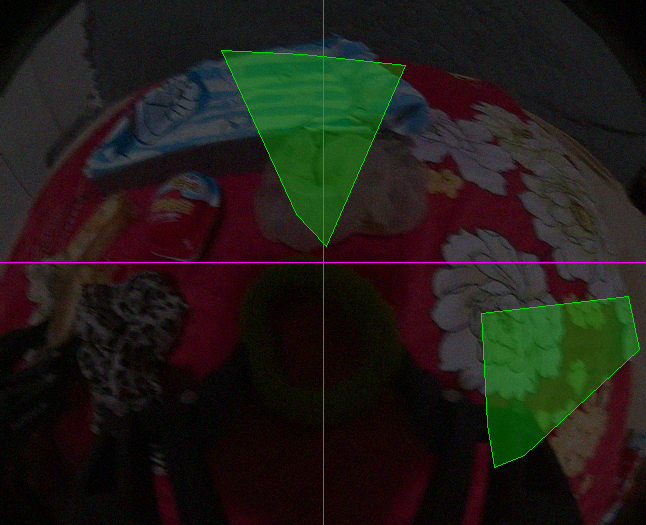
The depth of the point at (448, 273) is 5.0 in.
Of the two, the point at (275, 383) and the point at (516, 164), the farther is the point at (516, 164).
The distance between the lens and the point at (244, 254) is 5.6 in.
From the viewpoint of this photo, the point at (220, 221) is 6.1 in away.
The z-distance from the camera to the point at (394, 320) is 4.1 in.
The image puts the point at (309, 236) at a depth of 4.7 in.
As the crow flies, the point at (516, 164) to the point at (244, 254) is 10.6 in.
